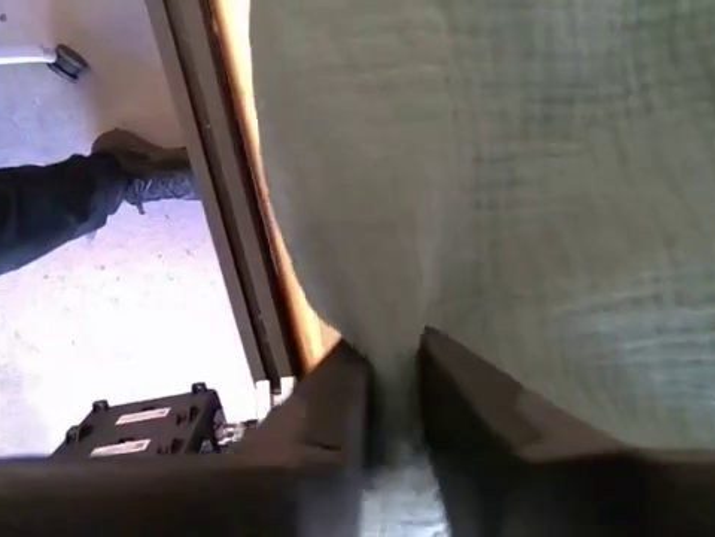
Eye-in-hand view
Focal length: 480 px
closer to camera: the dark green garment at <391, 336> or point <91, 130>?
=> the dark green garment at <391, 336>
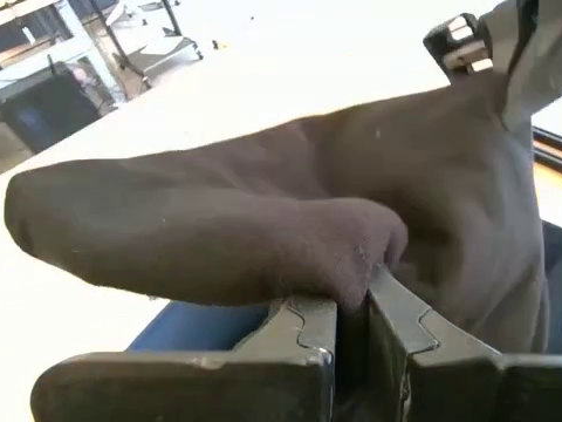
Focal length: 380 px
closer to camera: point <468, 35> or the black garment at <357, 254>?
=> the black garment at <357, 254>
